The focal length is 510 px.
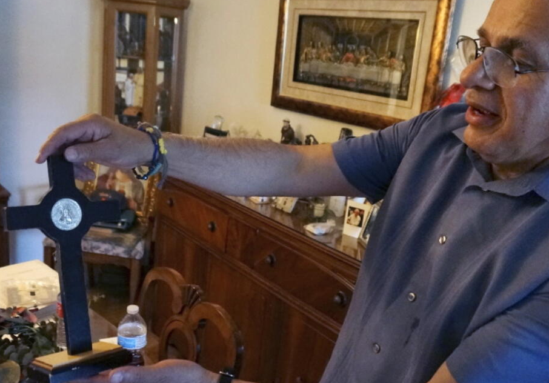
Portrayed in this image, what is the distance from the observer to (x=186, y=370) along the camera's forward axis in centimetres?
81

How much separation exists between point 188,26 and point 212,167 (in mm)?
2383

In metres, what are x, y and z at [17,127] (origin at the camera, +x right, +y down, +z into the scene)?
(-1.58, -0.39, 3.15)

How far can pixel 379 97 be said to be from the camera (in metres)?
2.12

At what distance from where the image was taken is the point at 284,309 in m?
2.01

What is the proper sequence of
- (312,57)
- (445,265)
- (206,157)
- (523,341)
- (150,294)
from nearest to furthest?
(523,341), (445,265), (206,157), (150,294), (312,57)

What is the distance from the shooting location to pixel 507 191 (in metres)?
0.85

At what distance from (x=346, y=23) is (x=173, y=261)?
4.82 feet

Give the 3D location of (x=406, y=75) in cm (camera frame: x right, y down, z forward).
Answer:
(53, -46, 202)

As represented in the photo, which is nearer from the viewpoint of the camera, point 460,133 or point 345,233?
point 460,133

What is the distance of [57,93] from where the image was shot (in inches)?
127

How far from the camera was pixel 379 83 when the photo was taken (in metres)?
2.12

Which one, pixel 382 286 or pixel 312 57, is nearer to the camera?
pixel 382 286

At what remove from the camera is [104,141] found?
0.94 m

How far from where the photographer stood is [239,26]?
2.87 metres

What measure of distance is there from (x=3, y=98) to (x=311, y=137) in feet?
6.44

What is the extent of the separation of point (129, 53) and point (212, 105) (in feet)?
1.98

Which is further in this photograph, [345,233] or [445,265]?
[345,233]

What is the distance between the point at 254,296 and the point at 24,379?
1.20 meters

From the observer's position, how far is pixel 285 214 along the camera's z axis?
2087 millimetres

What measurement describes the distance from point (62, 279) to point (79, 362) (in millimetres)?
135

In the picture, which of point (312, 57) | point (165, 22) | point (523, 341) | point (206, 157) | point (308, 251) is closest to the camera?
point (523, 341)

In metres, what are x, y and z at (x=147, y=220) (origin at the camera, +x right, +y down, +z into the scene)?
(-0.74, 0.17, 2.97)
